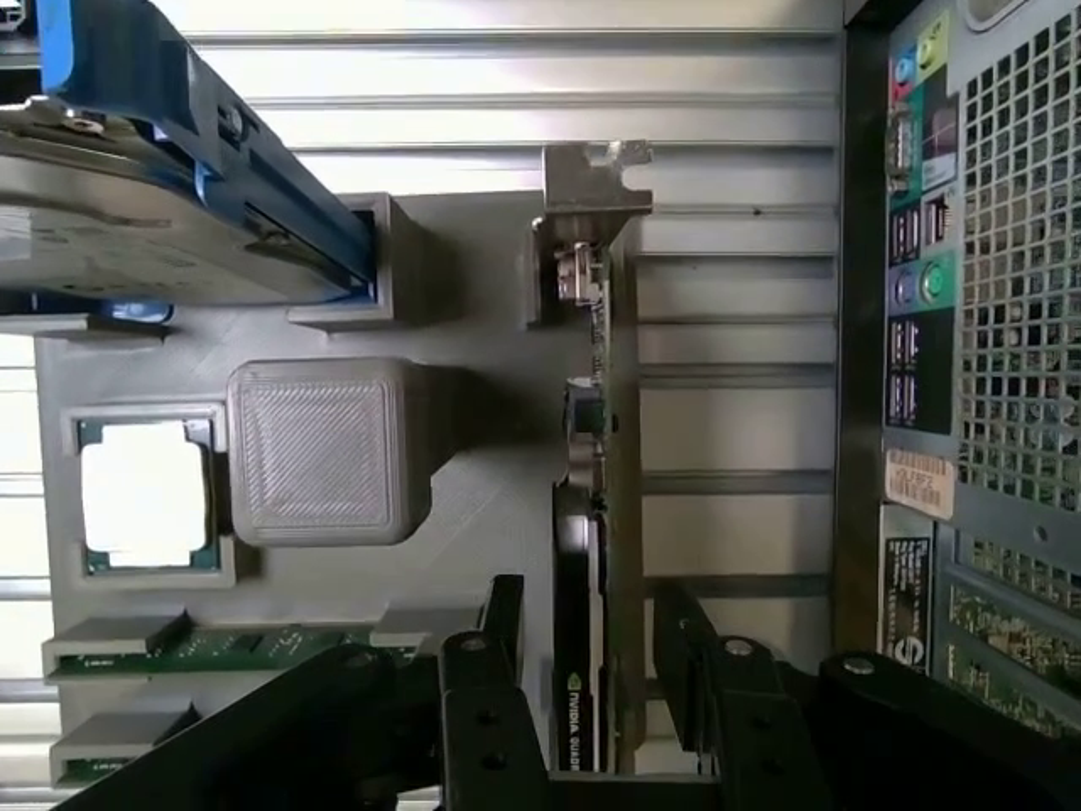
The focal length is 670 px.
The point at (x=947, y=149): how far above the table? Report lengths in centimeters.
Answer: 5.3
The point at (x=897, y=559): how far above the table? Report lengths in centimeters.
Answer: 1.9
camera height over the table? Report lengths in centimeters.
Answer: 24.6
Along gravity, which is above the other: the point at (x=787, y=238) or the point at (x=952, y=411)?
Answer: point at (x=952, y=411)
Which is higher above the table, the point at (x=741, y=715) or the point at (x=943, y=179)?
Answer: point at (x=741, y=715)
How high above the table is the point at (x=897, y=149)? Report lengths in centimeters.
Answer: 3.0
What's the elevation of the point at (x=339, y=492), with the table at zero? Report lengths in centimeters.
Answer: 15.0
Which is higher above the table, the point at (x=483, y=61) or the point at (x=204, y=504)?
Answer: point at (x=204, y=504)
